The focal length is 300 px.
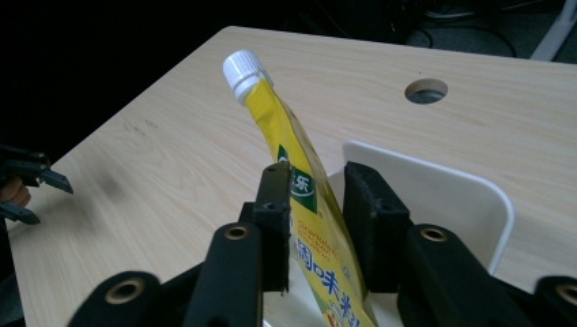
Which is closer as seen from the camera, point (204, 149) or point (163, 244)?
point (163, 244)

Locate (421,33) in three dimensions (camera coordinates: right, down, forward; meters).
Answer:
(0.702, -0.685, 1.552)

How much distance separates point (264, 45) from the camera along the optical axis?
1.949 ft

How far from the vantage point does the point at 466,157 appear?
0.960ft

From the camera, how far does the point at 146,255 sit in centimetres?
35.6

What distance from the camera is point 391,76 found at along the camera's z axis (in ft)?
1.333

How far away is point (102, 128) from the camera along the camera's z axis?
0.614m

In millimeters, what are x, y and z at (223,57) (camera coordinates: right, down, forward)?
(-136, -222, 623)

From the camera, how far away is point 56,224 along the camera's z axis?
0.460 metres

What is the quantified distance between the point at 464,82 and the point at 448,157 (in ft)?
0.389

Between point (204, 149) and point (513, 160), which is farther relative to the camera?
point (204, 149)

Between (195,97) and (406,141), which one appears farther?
(195,97)

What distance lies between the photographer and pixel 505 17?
1418 mm

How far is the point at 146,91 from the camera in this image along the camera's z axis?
2.145ft

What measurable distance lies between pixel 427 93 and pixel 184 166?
1.160 ft

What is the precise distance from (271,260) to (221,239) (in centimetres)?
1.6

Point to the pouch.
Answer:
(272,116)

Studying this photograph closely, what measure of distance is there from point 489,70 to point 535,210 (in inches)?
7.54
